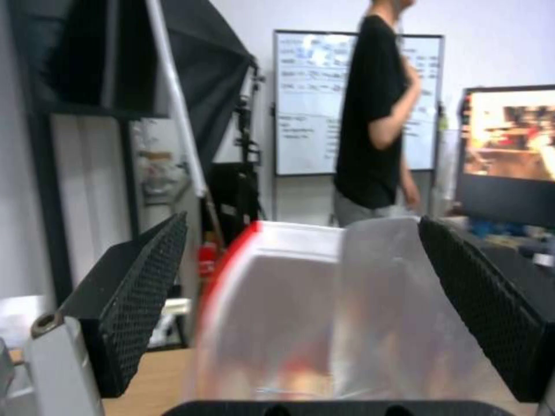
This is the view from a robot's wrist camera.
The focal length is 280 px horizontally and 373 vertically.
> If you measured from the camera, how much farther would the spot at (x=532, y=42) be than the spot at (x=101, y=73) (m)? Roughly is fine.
1.7 m.
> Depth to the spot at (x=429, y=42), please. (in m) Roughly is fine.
2.3 m.
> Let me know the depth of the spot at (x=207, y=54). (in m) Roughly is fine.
1.1 m.
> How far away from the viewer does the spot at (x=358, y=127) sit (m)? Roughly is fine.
1.3 m.
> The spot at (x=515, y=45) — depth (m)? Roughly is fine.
2.5 m.
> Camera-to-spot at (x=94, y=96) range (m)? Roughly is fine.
0.8 m.
